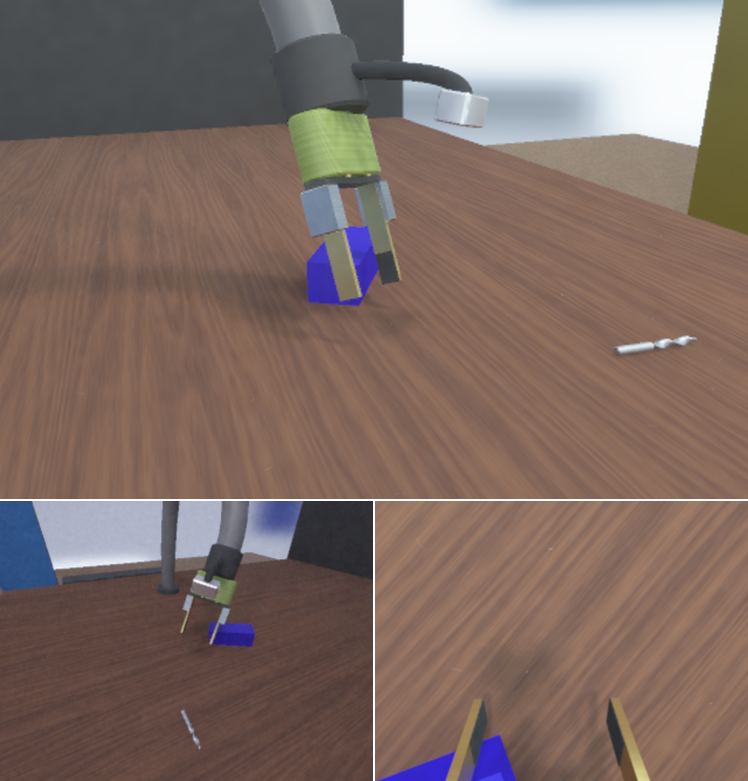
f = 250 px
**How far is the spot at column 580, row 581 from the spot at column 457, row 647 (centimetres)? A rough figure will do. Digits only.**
9

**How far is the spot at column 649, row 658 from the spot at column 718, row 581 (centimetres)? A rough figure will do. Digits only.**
8

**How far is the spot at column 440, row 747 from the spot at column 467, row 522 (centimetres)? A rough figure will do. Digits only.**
14

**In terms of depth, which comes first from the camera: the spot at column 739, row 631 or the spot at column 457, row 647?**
spot at column 457, row 647

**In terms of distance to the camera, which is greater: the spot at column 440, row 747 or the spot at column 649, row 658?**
spot at column 649, row 658

